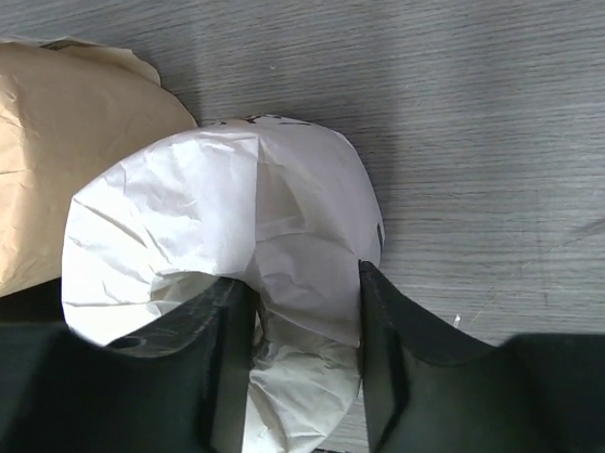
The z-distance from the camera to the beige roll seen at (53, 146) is 15.1 centimetres.
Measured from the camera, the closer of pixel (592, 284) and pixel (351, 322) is pixel (351, 322).
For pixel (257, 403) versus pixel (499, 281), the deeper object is pixel (499, 281).
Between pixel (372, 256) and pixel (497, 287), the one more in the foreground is pixel (372, 256).
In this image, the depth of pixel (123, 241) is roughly 12.6 centimetres.
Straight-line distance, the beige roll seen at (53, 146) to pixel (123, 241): 5.4 centimetres.
